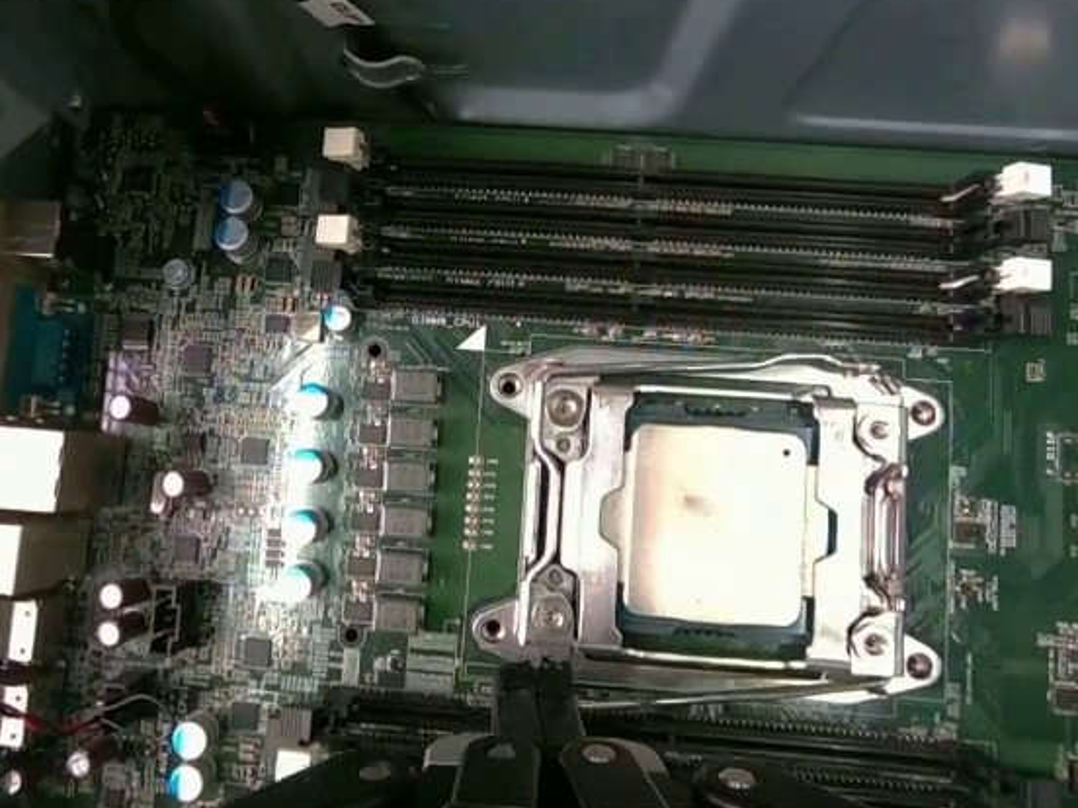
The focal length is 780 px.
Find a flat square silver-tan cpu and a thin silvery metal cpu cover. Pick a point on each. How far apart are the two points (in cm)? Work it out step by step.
Flat square silver-tan cpu: pixel (717, 529), depth ≈ 16.8 cm
Thin silvery metal cpu cover: pixel (881, 537), depth ≈ 16.7 cm
Offset in the image plane ≈ 3.6 cm
Depth offset = 16.8 − 16.7 = 0.1 cm
Straight-line distance = √(offset in the image plane² + depth offset²) = √(3.6² + 0.1²) = 3.6 cm
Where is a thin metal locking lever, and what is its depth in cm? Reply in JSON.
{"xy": [688, 697], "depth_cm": 17.1}
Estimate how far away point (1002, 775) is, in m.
0.15
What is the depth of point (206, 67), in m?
0.17
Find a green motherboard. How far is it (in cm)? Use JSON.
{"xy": [416, 496], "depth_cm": 17.8}
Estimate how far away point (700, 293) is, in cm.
18.0
